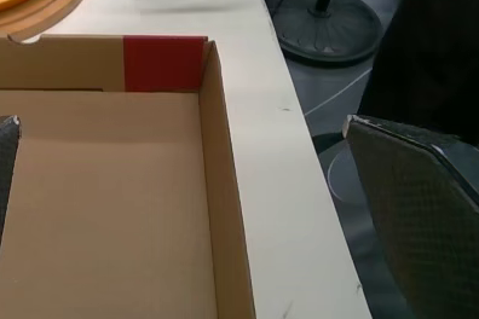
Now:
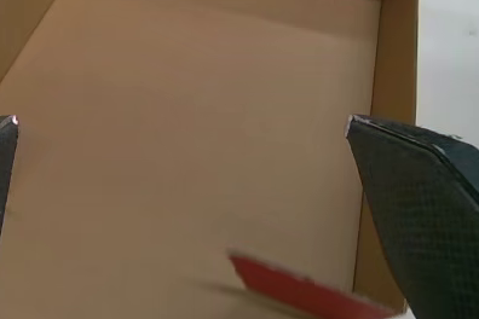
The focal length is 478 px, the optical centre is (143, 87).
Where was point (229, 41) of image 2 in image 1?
[50, 176]
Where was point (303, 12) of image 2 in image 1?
[124, 122]
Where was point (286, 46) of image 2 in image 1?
[112, 167]
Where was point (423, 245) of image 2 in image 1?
on the gripper
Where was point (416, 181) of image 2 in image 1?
on the gripper
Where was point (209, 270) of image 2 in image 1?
out of view
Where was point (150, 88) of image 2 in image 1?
out of view
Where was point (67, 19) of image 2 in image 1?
out of view
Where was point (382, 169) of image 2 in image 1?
on the gripper
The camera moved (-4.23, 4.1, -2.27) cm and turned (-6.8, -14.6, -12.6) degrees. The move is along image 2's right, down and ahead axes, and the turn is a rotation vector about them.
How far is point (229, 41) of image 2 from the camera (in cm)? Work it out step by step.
Same point in image 1: (50, 176)
Lens distortion: small
With the camera's turn undone = (50, 176) rotated by (6.8, 14.6, 12.6) degrees = (162, 109)
Parallax in y = 109 - 41 = 68 px
Pixels from centre = 109 - 87 = 22 px
Depth = (focal length · move down - pixels from centre · move ahead) / parallax = (478 · 4.1 - 22 · (-2.27)) / 68 = (1959.8 - (-49.94)) / 68 = 2009.74 / 68 = 29.6 cm
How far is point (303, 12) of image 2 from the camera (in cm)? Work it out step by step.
Same point in image 1: (124, 122)
Lens distortion: small
With the camera's turn undone = (124, 122) rotated by (6.8, 14.6, 12.6) degrees = (245, 74)
Parallax in y = 74 - 12 = 62 px
Pixels from centre = 74 - 87 = -13 px
Depth = (focal length · move down - pixels from centre · move ahead) / parallax = (478 · 4.1 - (-13) · (-2.27)) / 62 = (1959.8 - 29.51) / 62 = 1930.29 / 62 = 31.1 cm
